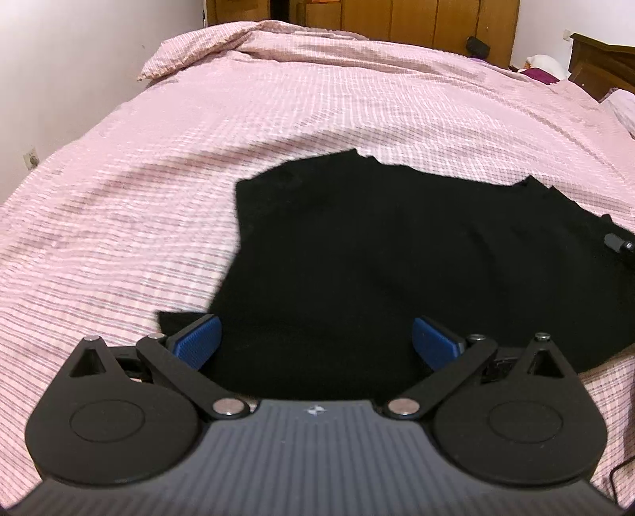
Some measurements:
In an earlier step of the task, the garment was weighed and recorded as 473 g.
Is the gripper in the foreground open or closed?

The gripper is open.

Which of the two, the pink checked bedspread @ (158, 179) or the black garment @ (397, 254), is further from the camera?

The pink checked bedspread

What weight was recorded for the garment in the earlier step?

473 g

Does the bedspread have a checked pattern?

Yes, the bedspread has a checked pattern.

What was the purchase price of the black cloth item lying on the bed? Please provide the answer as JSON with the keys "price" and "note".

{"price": null, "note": "The price cannot be determined from the photo."}

